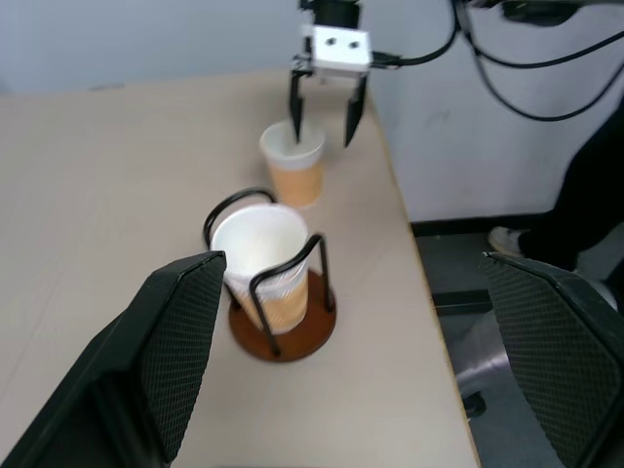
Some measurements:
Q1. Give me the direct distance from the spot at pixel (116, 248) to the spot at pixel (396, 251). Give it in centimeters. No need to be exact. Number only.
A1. 31

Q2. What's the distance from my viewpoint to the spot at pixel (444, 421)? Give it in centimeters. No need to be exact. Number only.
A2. 29

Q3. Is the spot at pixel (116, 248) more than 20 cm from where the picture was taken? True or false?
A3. True

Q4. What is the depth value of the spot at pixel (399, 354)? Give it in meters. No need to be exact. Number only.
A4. 0.33

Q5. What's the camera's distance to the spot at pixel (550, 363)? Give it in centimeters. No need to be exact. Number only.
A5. 8

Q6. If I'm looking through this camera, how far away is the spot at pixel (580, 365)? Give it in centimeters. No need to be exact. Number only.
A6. 7

